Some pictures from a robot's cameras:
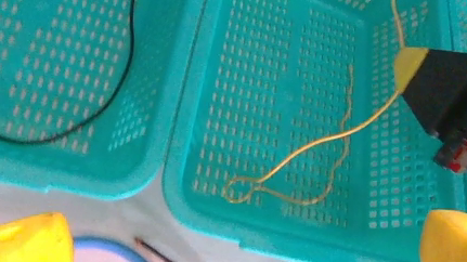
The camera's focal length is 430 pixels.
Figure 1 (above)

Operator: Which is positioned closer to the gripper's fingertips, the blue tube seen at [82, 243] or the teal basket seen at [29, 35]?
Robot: the blue tube
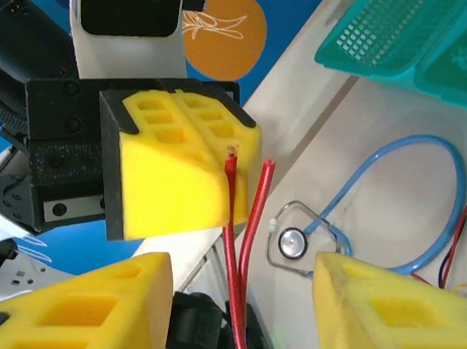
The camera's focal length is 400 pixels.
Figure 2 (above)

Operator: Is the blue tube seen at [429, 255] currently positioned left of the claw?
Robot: no
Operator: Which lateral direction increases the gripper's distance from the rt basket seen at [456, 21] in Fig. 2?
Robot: left
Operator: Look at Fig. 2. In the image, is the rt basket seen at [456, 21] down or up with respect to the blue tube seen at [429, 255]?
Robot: up
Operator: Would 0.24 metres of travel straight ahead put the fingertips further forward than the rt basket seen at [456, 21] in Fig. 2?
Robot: no
